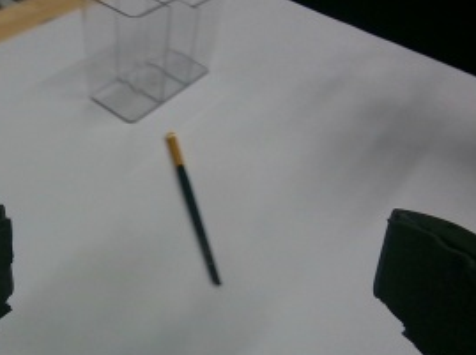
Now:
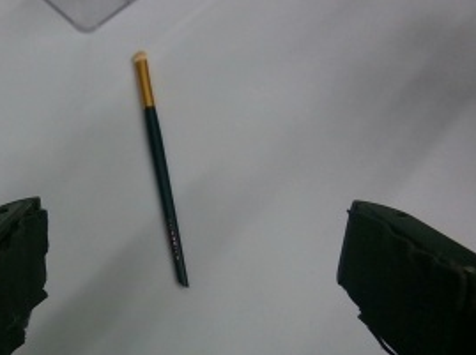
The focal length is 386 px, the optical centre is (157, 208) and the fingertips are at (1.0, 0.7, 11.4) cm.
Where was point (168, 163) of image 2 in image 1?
[197, 202]
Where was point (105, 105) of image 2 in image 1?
[143, 170]
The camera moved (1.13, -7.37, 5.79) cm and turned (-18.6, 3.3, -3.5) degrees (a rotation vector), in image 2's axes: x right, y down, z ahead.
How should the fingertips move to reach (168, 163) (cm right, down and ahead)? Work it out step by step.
Same point in image 1: (197, 202)
Lens distortion: small
Corrected for the turn = (197, 202) rotated by (18.6, -3.3, 3.5) degrees = (180, 74)
Shift in y = 74 - 163 = -89 px
Pixels from centre = 74 - 208 = -134 px
Depth = (focal length * move down - pixels from centre * move ahead) / shift = (386 * (-7.37) - (-134) * 5.79) / (-89) = (-2844.82 - (-775.86)) / (-89) = -2068.96 / (-89) = 23.2 cm
Right of the camera = (x - centre x) * depth / focal length = (168 - 157) * 23.2 / 386 = 0.7 cm
Down from the camera = (y - centre y) * depth / focal length = (163 - 208) * 23.2 / 386 = -2.7 cm
Offset = (right, down, depth) - fingertips = (0.7, -2.7, 23.2) - (1.0, 0.7, 11.4) = (-0.3, -3.4, 11.8) cm
If I closed now, would that point be between the fingertips? no
